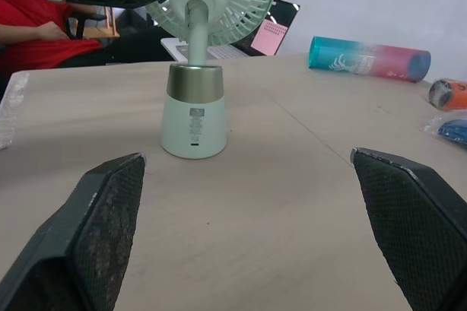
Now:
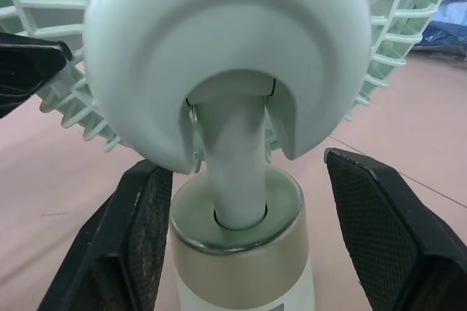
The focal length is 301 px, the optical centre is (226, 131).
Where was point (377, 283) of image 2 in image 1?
on the gripper
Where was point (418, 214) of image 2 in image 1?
on the gripper
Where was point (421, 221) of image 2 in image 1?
on the gripper
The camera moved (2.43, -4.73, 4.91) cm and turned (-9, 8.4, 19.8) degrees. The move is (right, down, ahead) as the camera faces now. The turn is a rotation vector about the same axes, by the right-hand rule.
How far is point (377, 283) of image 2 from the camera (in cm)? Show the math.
In image 1: it moves with the camera, so can't triangulate
Depth by eye ≈ 6.9 cm
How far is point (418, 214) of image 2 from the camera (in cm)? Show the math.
In image 1: it moves with the camera, so can't triangulate
Depth by eye ≈ 6.2 cm
